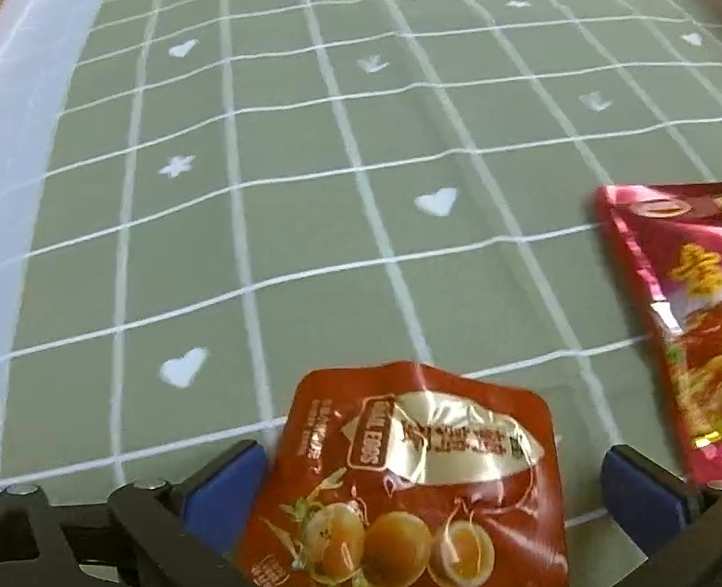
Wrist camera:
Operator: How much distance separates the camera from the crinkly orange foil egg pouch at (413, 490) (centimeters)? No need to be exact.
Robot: 13 centimeters.
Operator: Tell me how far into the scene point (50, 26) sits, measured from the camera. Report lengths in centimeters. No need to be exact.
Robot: 35 centimeters.
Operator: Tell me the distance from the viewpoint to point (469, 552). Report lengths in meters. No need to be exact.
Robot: 0.12 meters.
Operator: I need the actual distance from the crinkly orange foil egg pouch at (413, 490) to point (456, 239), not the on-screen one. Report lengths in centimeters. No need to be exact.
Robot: 10 centimeters.
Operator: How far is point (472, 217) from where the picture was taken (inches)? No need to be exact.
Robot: 8 inches.
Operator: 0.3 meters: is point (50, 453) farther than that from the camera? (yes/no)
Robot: No.
